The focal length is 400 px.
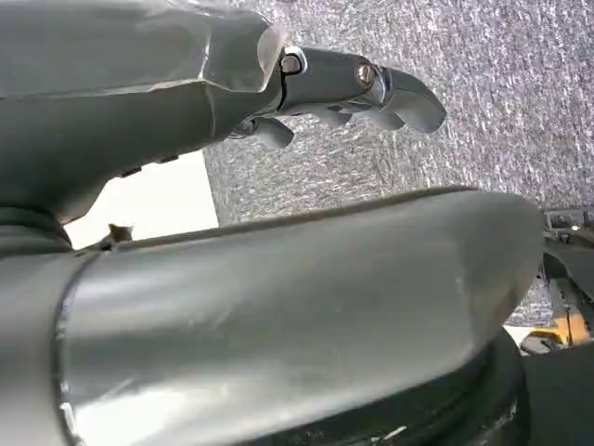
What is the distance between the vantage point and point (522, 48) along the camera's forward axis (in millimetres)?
483

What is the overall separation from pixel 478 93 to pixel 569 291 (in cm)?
35.9

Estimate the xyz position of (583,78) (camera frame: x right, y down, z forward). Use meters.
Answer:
(0.344, -0.174, 0.439)

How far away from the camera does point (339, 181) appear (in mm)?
757

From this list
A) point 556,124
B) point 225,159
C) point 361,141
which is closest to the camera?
point 556,124

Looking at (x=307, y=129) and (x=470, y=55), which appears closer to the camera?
(x=470, y=55)

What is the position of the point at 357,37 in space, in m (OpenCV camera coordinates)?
(0.103, -0.311, 0.658)

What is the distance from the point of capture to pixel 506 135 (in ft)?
1.701

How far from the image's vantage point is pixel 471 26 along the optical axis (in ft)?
1.720

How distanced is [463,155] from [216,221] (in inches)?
27.77

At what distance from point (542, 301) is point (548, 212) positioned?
0.130 metres

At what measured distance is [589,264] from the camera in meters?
0.289

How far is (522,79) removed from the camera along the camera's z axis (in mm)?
490

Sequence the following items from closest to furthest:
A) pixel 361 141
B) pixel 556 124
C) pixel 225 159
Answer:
pixel 556 124 < pixel 361 141 < pixel 225 159

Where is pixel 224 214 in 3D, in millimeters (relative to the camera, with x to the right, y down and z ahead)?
(-187, -23, 1072)

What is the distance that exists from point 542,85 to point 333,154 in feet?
1.225

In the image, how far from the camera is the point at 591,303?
0.728 feet

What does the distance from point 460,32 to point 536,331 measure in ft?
1.442

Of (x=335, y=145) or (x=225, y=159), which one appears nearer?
(x=335, y=145)

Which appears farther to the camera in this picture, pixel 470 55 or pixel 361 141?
pixel 361 141

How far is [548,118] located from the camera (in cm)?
47.5

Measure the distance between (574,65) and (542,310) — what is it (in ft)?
1.071

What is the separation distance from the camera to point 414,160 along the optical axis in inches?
24.84
